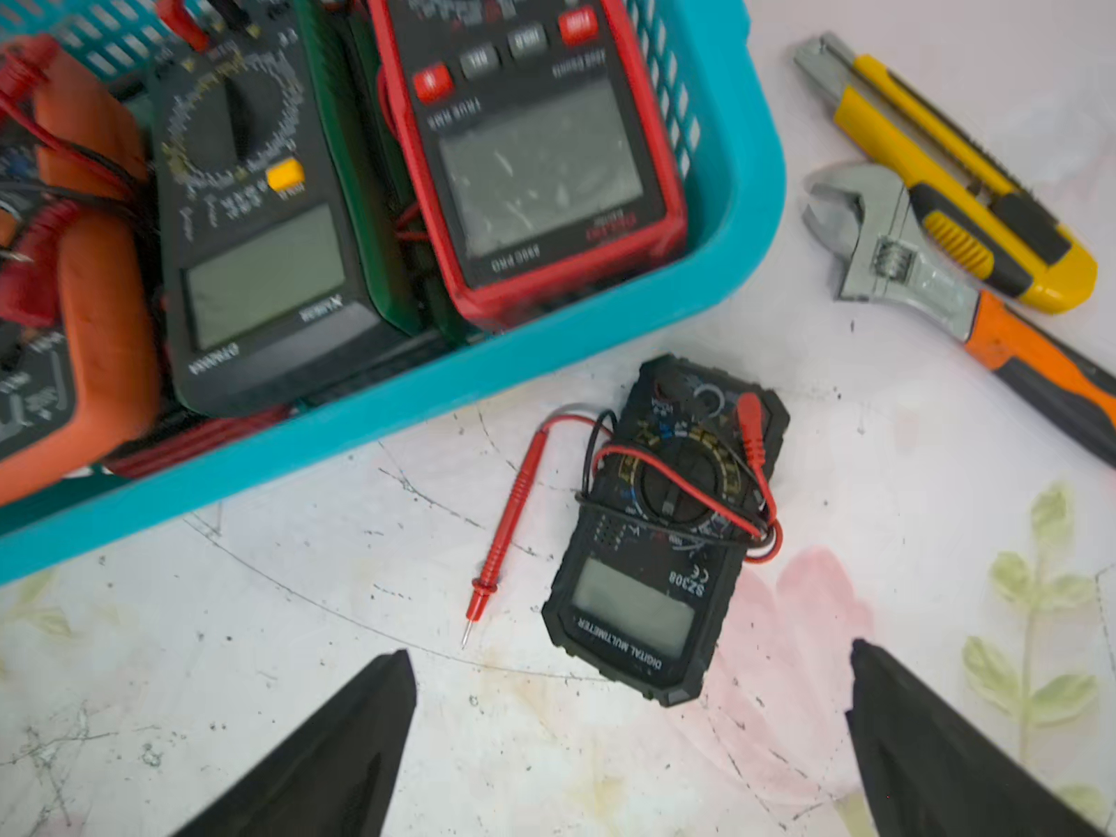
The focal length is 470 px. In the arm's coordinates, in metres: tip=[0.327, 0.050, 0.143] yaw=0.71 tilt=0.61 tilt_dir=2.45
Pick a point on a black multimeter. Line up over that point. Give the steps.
Black multimeter: pixel (640, 591)
Where the gripper would land: (652, 587)
Error right in the picture ~ -0.004 m
Error up in the picture ~ -0.002 m
Picture right, in the arm's axes = (cos(yaw), sin(yaw)) = (cos(0.71), sin(0.71)) = (0.758, 0.652)
Picture up, in the arm's axes = (-sin(yaw), cos(yaw)) = (-0.652, 0.758)
Move = error right * picture right + error up * picture up = -0.004 * (0.758, 0.652) + (-0.002) * (-0.652, 0.758) = (-0.002, -0.004) m
Goal = tip + move = (0.327, 0.050) + (-0.002, -0.004) = (0.325, 0.046) m
Distance to move = sqrt((-0.002)**2 + (-0.004)**2) = 0.004 m
Lined up already (within 0.02 m)? 0.004 < 0.02, so yes
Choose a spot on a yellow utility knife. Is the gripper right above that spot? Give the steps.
Yellow utility knife: pixel (985, 219)
Where the gripper would land: (652, 587)
Error right in the picture ~ 0.141 m
Error up in the picture ~ 0.140 m
Picture right, in the arm's axes = (cos(yaw), sin(yaw)) = (cos(0.71), sin(0.71)) = (0.758, 0.652)
Picture up, in the arm's axes = (-sin(yaw), cos(yaw)) = (-0.652, 0.758)
Move = error right * picture right + error up * picture up = 0.141 * (0.758, 0.652) + 0.140 * (-0.652, 0.758) = (0.016, 0.198) m
Goal = tip + move = (0.327, 0.050) + (0.016, 0.198) = (0.343, 0.248) m
Distance to move = sqrt(0.016**2 + 0.198**2) = 0.199 m
Lined up (within 0.02 m)? 0.199 >= 0.02, so no
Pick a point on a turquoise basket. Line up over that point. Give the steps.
Turquoise basket: pixel (701, 33)
Where the gripper would land: (652, 587)
Error right in the picture ~ 0.018 m
Error up in the picture ~ 0.150 m
Picture right, in the arm's axes = (cos(yaw), sin(yaw)) = (cos(0.71), sin(0.71)) = (0.758, 0.652)
Picture up, in the arm's axes = (-sin(yaw), cos(yaw)) = (-0.652, 0.758)
Move = error right * picture right + error up * picture up = 0.018 * (0.758, 0.652) + 0.150 * (-0.652, 0.758) = (-0.084, 0.125) m
Goal = tip + move = (0.327, 0.050) + (-0.084, 0.125) = (0.243, 0.175) m
Distance to move = sqrt((-0.084)**2 + 0.125**2) = 0.151 m
Lined up already (within 0.02 m)? 0.151 >= 0.02, so no
